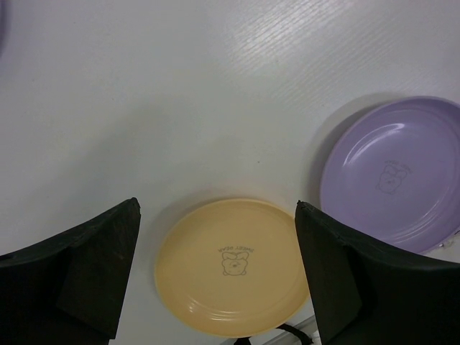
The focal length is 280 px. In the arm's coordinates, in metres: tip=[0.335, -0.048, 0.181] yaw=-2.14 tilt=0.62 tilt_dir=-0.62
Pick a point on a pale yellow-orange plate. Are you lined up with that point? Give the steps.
Pale yellow-orange plate: pixel (231, 278)
Going straight down, the gripper lands at: (221, 151)
Error right in the image ≈ 0.009 m
Error up in the image ≈ -0.170 m
Image right, in the arm's axes = (cos(yaw), sin(yaw)) = (cos(-2.14), sin(-2.14)) = (-0.539, -0.842)
Image up, in the arm's axes = (-sin(yaw), cos(yaw)) = (0.842, -0.539)
Move = error right * image right + error up * image up = 0.009 * (-0.539, -0.842) + (-0.170) * (0.842, -0.539) = (-0.148, 0.084) m
Target = tip + move = (0.335, -0.048) + (-0.148, 0.084) = (0.187, 0.036) m
Length of the move = sqrt((-0.148)^2 + 0.084^2) = 0.170 m
Lined up (within 0.02 m)? 0.170 >= 0.02, so no
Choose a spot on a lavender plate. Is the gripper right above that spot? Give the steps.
Lavender plate: pixel (390, 182)
Going straight down, the gripper lands at: (221, 151)
Error right in the image ≈ 0.205 m
Error up in the image ≈ -0.044 m
Image right, in the arm's axes = (cos(yaw), sin(yaw)) = (cos(-2.14), sin(-2.14)) = (-0.539, -0.842)
Image up, in the arm's axes = (-sin(yaw), cos(yaw)) = (0.842, -0.539)
Move = error right * image right + error up * image up = 0.205 * (-0.539, -0.842) + (-0.044) * (0.842, -0.539) = (-0.148, -0.149) m
Target = tip + move = (0.335, -0.048) + (-0.148, -0.149) = (0.187, -0.197) m
Length of the move = sqrt((-0.148)^2 + (-0.149)^2) = 0.210 m
Lined up (within 0.02 m)? 0.210 >= 0.02, so no
